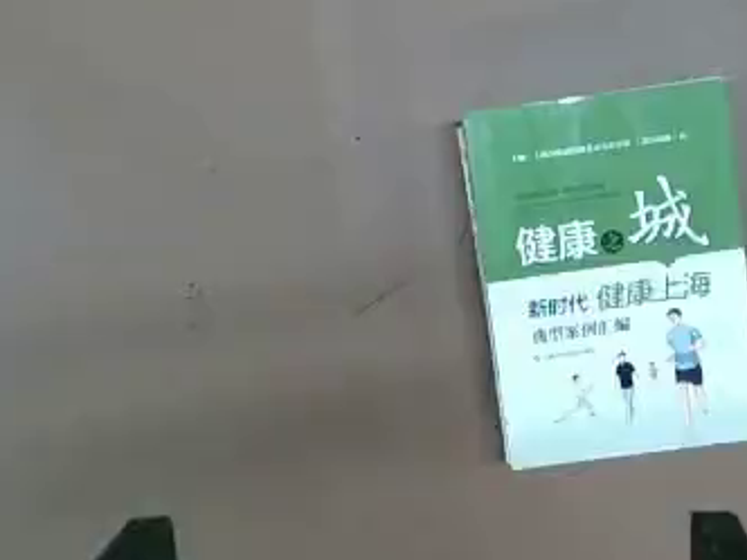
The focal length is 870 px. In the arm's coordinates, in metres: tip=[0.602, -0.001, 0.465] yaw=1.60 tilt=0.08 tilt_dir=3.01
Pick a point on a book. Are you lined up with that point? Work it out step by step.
Book: at (604, 196)
Spot straight below the gripper: (471, 268)
Offset right in the picture ≈ 0.088 m
Offset up in the picture ≈ 0.049 m
Picture right, in the arm's axes = (cos(yaw), sin(yaw)) = (cos(1.60), sin(1.60)) = (-0.029, 1.000)
Picture up, in the arm's axes = (-sin(yaw), cos(yaw)) = (-1.000, -0.029)
Move = offset right · picture right + offset up · picture up = 0.088 · (-0.029, 1.000) + 0.049 · (-1.000, -0.029) = (-0.052, 0.087) m
Goal = tip + move = (0.602, -0.001) + (-0.052, 0.087) = (0.550, 0.086) m
Length of the move = √((-0.052)² + 0.087²) = 0.101 m
Lined up (within 0.02 m)? 0.101 ≥ 0.02, so no
